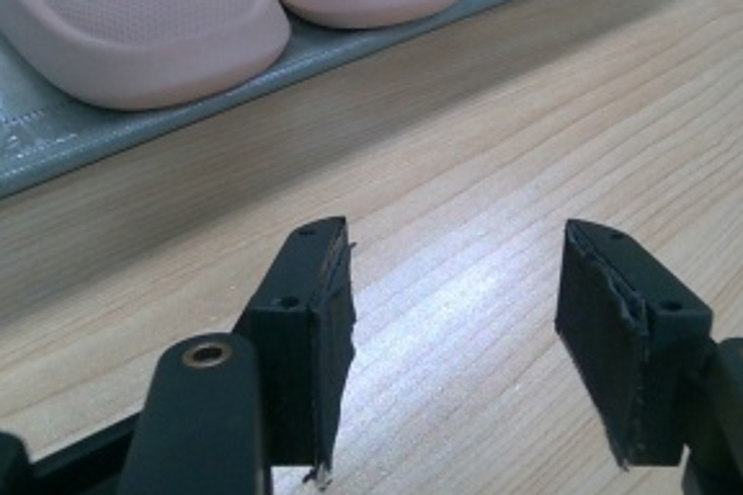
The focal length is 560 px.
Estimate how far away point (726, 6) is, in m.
0.329
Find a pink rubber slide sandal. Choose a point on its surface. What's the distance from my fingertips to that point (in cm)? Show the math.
Where the fingertips would meet: at (445, 249), depth ≈ 10.8 cm
Pink rubber slide sandal: at (145, 34), depth ≈ 17.8 cm
Forward = object depth - fingertip depth = 17.8 - 10.8 = 7.0 cm
Right of the fingertips ≈ -9.2 cm
Down from the fingertips ≈ -7.2 cm
Straight-line distance = sqrt(forward^2 + right^2 + down^2) = sqrt(7.0^2 + (-9.2)^2 + (-7.2)^2) = 13.6 cm
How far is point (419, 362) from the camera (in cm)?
17.2
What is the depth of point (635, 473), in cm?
16.5
